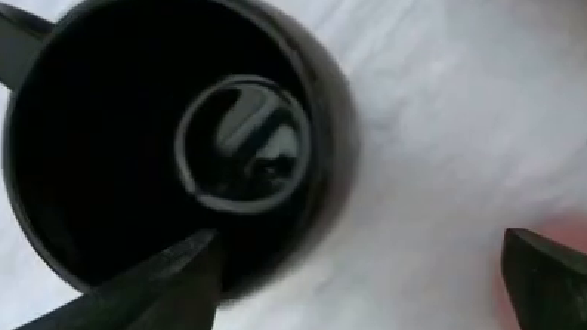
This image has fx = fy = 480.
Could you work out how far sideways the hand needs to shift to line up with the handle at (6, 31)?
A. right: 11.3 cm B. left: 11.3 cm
B
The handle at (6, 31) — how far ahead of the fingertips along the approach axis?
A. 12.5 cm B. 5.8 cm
B
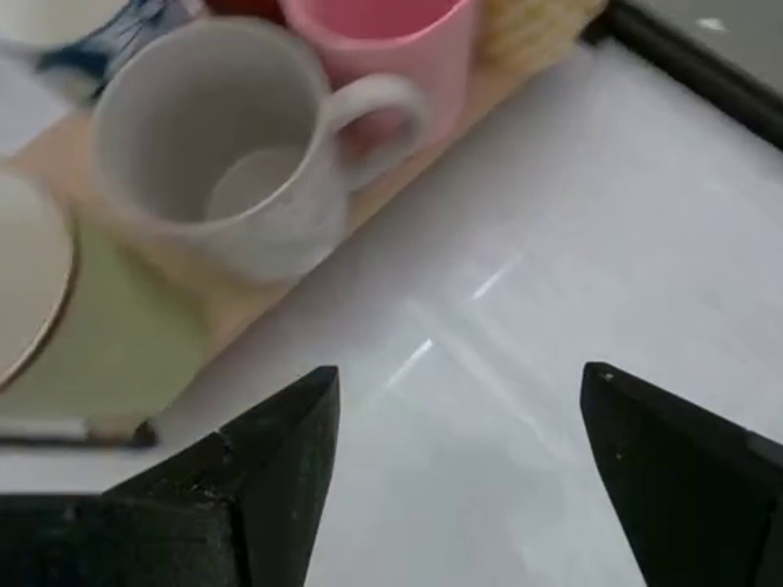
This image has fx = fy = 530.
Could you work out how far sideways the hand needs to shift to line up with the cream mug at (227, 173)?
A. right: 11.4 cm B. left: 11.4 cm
B
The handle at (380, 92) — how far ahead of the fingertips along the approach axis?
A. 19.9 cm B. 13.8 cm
B
